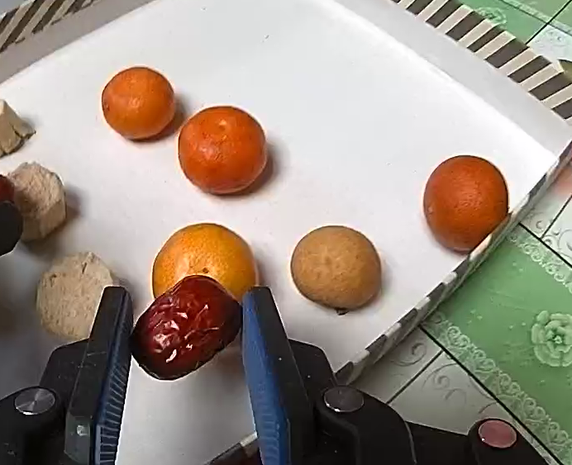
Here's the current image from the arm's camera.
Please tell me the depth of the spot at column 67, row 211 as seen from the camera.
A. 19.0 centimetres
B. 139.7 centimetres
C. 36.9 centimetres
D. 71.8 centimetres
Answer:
A.
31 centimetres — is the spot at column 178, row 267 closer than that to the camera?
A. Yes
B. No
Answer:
A.
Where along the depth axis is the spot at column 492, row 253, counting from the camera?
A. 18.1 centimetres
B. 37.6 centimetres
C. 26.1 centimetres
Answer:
A.
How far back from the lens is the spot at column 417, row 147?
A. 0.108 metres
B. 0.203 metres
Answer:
B.
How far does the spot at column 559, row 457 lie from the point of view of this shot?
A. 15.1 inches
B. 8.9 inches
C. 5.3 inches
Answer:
C.
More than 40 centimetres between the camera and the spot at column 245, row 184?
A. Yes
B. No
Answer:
B.
